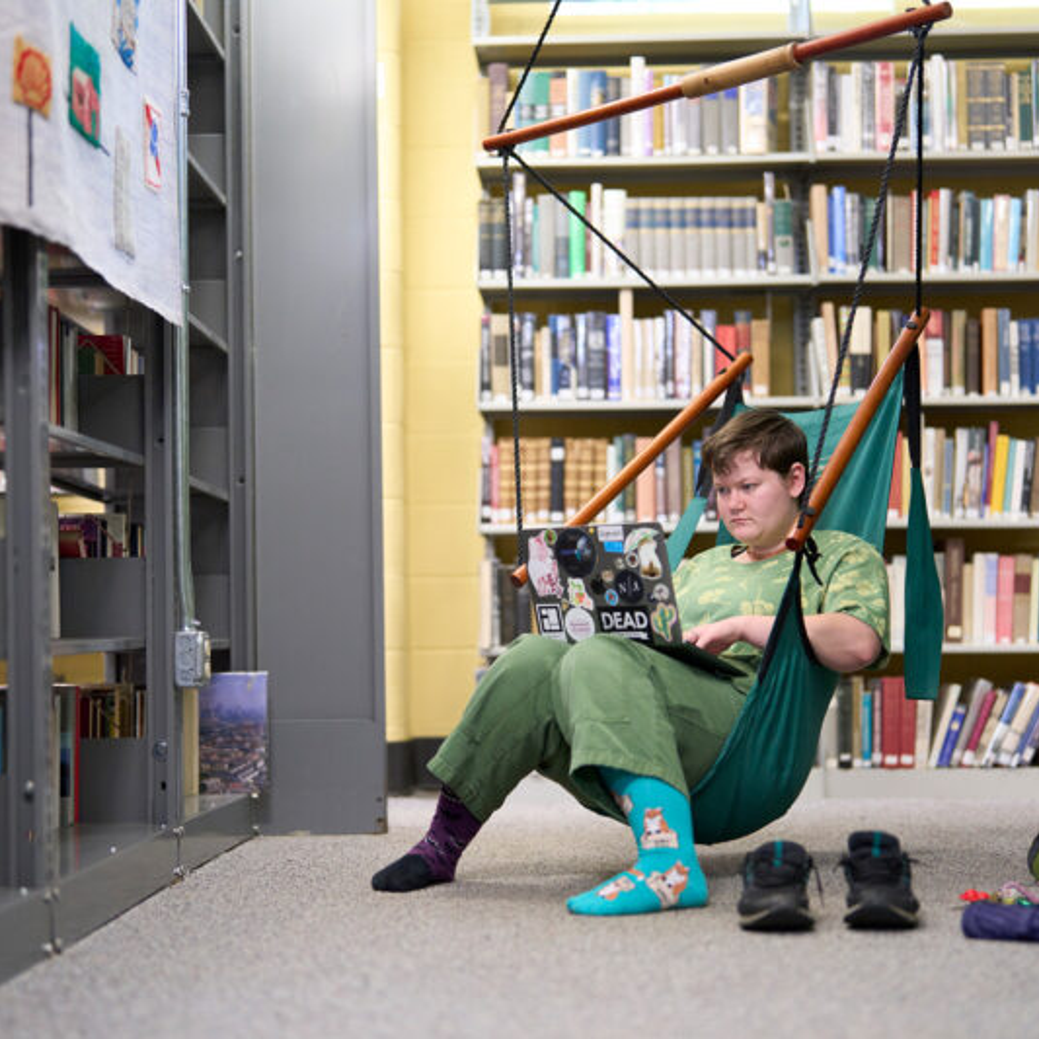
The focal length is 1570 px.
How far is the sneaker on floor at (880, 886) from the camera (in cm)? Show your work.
Opposite edges: (880, 831), (880, 931)
True size: about 13.3 cm
Size in the image = 931 - 831 = 100 px
Distance from the camera = focal length * true size / size in the image = 1570 * 13.3 / 100 = 208.8 cm
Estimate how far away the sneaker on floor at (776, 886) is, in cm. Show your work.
Opposite edges: (777, 839), (777, 933)
True size: about 12.2 cm
Size in the image = 933 - 839 = 94 px
Distance from the camera = focal length * true size / size in the image = 1570 * 12.2 / 94 = 203.8 cm
